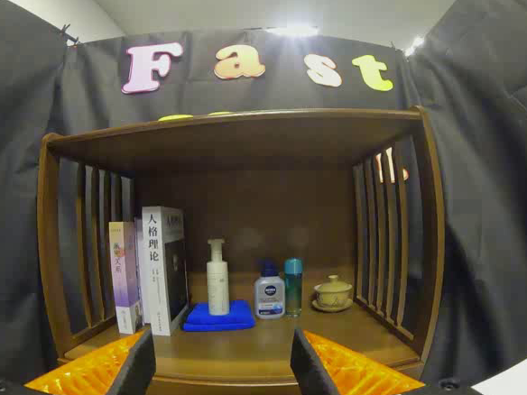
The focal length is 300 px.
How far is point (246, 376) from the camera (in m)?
0.33
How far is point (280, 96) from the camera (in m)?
1.12
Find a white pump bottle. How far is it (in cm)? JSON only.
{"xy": [216, 268], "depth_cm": 57.3}
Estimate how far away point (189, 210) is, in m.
0.70
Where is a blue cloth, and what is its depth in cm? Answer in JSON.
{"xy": [235, 320], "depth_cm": 51.0}
